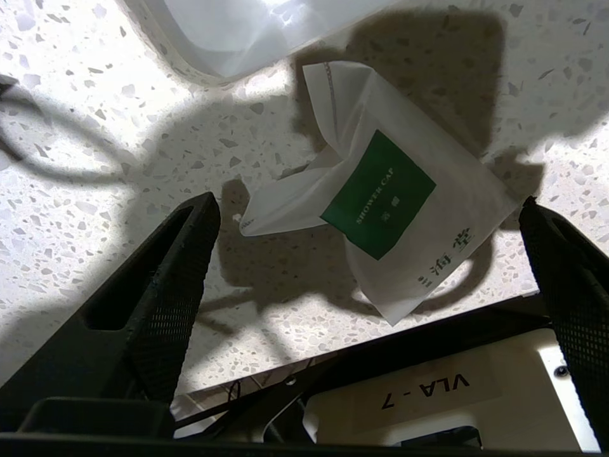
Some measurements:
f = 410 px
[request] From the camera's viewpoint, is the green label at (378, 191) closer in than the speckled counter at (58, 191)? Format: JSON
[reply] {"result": true}
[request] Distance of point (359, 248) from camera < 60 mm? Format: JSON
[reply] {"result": false}
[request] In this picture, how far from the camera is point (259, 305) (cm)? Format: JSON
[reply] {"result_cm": 18.6}
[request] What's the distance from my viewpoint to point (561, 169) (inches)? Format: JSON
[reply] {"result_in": 5.4}
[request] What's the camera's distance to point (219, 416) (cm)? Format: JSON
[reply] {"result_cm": 37.1}
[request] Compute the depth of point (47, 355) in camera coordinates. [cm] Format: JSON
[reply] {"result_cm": 7.3}
